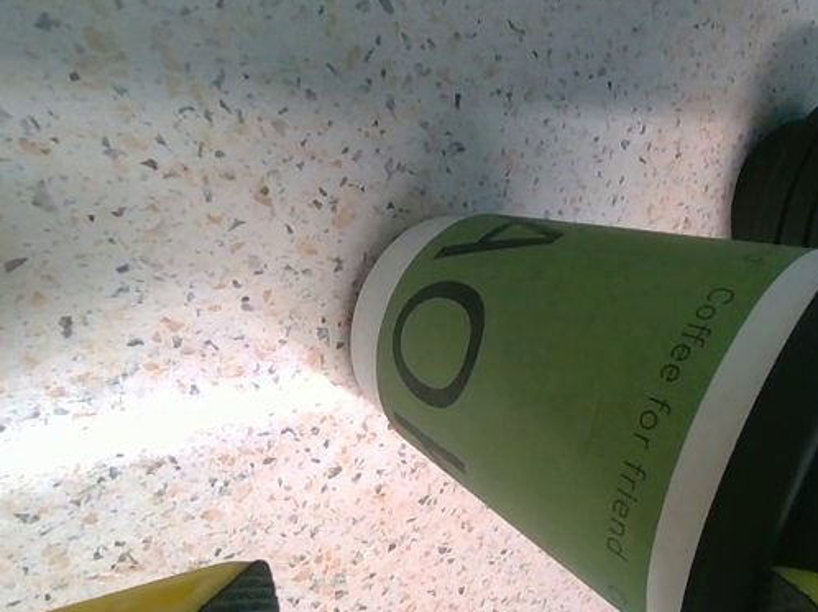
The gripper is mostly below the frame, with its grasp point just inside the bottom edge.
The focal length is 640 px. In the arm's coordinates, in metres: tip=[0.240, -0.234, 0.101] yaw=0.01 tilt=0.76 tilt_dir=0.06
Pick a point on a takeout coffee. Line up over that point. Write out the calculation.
Takeout coffee: pixel (582, 396)
Spot straight below the gripper: (252, 387)
Gap right in the picture ≈ 0.025 m
Gap up in the picture ≈ 0.020 m
Picture right, in the arm's axes = (cos(yaw), sin(yaw)) = (cos(0.01), sin(0.01)) = (1.000, 0.010)
Picture up, in the arm's axes = (-sin(yaw), cos(yaw)) = (-0.010, 1.000)
Move = gap right · picture right + gap up · picture up = 0.025 · (1.000, 0.010) + 0.020 · (-0.010, 1.000) = (0.025, 0.020) m
Goal = tip + move = (0.240, -0.234) + (0.025, 0.020) = (0.265, -0.214) m
Distance to move = √(0.025² + 0.020²) = 0.032 m
Already lined up (within 0.02 m)? 0.032 ≥ 0.02, so no
